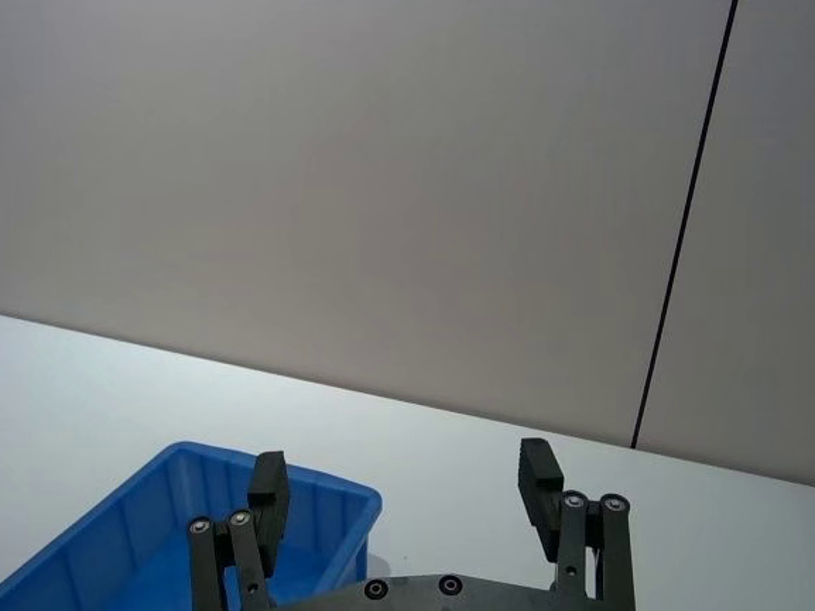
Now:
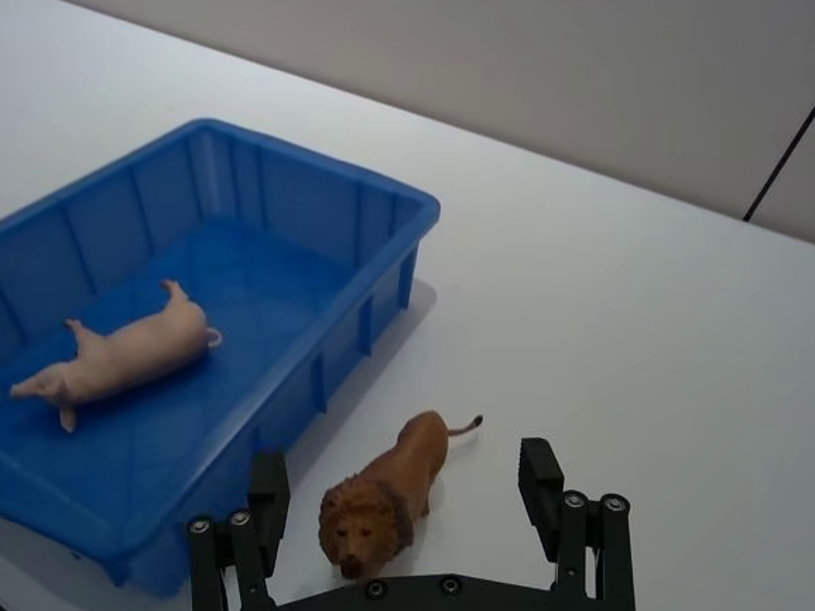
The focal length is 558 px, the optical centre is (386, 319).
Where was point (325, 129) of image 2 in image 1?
[276, 416]
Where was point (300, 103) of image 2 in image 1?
[251, 395]
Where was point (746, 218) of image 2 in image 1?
[632, 445]
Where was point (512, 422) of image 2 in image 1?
out of view
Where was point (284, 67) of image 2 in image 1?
[234, 361]
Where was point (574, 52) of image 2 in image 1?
[467, 337]
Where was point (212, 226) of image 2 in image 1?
[186, 531]
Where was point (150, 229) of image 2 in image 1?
[133, 549]
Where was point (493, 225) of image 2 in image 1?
[429, 489]
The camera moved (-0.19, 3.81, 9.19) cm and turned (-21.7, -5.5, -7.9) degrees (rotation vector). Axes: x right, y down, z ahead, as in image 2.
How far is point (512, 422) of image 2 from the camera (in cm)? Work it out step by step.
In image 1: out of view, so can't triangulate
Depth by eye ≈ 29.9 cm
